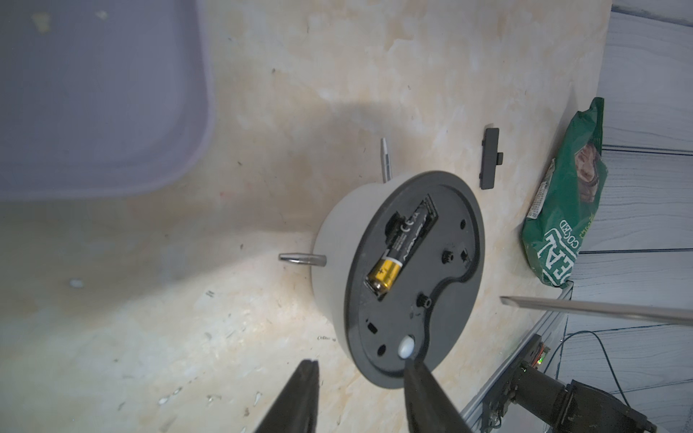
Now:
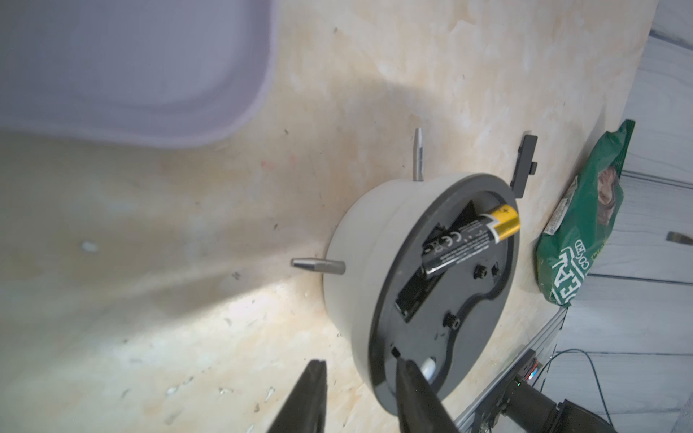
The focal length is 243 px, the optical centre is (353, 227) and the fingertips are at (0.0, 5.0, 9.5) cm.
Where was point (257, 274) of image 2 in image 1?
[230, 290]
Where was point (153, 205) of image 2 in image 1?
[127, 243]
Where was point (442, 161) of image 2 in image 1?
[400, 165]
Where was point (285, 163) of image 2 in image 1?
[243, 191]
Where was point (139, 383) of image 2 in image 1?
[133, 396]
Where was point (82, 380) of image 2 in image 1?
[82, 397]
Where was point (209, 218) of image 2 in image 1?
[179, 246]
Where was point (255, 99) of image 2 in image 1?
[200, 143]
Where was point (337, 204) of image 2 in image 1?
[298, 219]
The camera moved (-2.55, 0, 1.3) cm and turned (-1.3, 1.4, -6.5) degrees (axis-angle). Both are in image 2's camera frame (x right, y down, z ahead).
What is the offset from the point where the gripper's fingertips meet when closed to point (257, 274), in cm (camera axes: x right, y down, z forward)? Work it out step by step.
Same point in image 1: (230, 290)
Lens distortion: small
With the camera's turn undone = (230, 290) rotated by (1.3, -1.4, 6.5) degrees = (217, 270)
Disparity in x = 217 − 257 = -40 px
Pixels from centre = 217 − 353 = -136 px
Depth = (focal length × move right − pixels from centre × move ahead) / disparity = (243 × (-2.55) − (-136) × 1.3) / (-40) = (-619.65 − (-176.8)) / (-40) = -442.85 / (-40) = 11.1 cm
Right of the camera = (x − centre x) × depth / focal length = (257 − 353) × 11.1 / 243 = -4.4 cm
Down from the camera = (y − centre y) × depth / focal length = (274 − 227) × 11.1 / 243 = 2.1 cm
Offset = (right, down, depth) − fingertips = (-4.4, 2.1, 11.1) − (0.0, 5.0, 9.5) = (-4.4, -2.9, 1.6) cm
Would closing now pinch that exact spot? no
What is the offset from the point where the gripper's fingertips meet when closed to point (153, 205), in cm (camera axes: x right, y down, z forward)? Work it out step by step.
Same point in image 1: (127, 243)
Lens distortion: small
With the camera's turn undone = (127, 243) rotated by (1.3, -1.4, 6.5) degrees = (116, 211)
Disparity in x = 116 − 153 = -37 px
Pixels from centre = 116 − 353 = -237 px
Depth = (focal length × move right − pixels from centre × move ahead) / disparity = (243 × (-2.55) − (-237) × 1.3) / (-37) = (-619.65 − (-308.1)) / (-37) = -311.55 / (-37) = 8.4 cm
Right of the camera = (x − centre x) × depth / focal length = (153 − 353) × 8.4 / 243 = -6.9 cm
Down from the camera = (y − centre y) × depth / focal length = (205 − 227) × 8.4 / 243 = -0.8 cm
Offset = (right, down, depth) − fingertips = (-6.9, -0.8, 8.4) − (0.0, 5.0, 9.5) = (-6.9, -5.8, -1.1) cm
Would closing now pinch that exact spot? no
